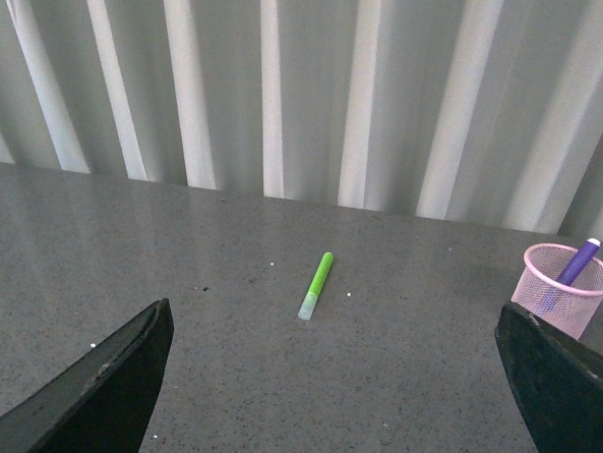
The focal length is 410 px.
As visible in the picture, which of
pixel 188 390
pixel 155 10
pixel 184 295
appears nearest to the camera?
pixel 188 390

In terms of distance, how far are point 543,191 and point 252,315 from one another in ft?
1.664

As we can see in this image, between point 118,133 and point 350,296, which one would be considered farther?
point 118,133

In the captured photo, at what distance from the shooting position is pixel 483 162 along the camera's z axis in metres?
0.682

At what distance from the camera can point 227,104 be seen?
28.31 inches

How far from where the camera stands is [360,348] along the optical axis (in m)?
0.457

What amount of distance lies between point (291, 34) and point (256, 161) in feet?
0.791

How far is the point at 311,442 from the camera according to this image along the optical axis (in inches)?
14.14

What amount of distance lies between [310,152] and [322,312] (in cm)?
33.1

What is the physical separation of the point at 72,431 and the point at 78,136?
0.874 m

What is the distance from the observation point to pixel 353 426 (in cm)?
37.5

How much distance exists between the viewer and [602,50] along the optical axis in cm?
53.5

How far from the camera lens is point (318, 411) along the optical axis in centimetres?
38.7

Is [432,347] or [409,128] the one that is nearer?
[432,347]

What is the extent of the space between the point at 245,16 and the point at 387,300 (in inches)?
18.91

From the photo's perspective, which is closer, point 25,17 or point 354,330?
point 354,330

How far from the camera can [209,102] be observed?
69.8cm

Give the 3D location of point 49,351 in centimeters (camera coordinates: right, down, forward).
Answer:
(-27.7, 13.8, 43.4)

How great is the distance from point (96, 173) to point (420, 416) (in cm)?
76.4

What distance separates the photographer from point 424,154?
0.695 m

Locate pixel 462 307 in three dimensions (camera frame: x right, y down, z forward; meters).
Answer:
(0.207, 0.105, 0.525)

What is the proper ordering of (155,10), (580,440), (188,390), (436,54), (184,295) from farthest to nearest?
1. (155,10)
2. (436,54)
3. (184,295)
4. (188,390)
5. (580,440)

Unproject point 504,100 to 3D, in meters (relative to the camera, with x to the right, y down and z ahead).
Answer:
(0.310, -0.192, 0.623)
